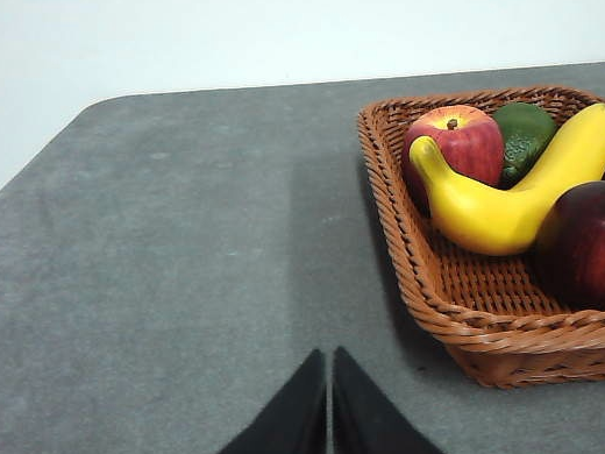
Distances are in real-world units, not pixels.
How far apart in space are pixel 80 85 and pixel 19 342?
0.472m

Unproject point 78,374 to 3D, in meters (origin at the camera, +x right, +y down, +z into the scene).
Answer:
(-0.119, 0.079, 0.289)

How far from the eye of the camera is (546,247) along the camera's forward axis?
281mm

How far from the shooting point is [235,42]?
67.2cm

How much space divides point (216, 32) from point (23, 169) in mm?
282

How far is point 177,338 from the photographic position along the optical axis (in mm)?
306

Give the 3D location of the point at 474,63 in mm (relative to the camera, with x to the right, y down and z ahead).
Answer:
(226, -216, 692)

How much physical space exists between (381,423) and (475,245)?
0.760 feet

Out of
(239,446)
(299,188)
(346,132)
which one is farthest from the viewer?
(346,132)

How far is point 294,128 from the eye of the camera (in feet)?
1.884

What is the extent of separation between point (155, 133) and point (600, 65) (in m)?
0.566

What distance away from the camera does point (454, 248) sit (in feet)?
1.118

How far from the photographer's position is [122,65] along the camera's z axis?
687 mm

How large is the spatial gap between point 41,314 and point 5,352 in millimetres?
32

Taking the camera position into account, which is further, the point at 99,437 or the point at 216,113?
the point at 216,113

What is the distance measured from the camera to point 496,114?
1.300ft

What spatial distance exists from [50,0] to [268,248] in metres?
0.477

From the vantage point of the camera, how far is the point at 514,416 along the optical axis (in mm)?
240

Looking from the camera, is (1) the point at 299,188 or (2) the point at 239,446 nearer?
(2) the point at 239,446

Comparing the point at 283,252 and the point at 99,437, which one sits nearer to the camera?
the point at 99,437

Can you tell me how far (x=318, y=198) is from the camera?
1.424 feet

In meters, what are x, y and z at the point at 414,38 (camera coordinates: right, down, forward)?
(0.143, -0.240, 0.675)

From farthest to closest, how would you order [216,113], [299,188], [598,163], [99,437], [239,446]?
[216,113], [299,188], [598,163], [99,437], [239,446]
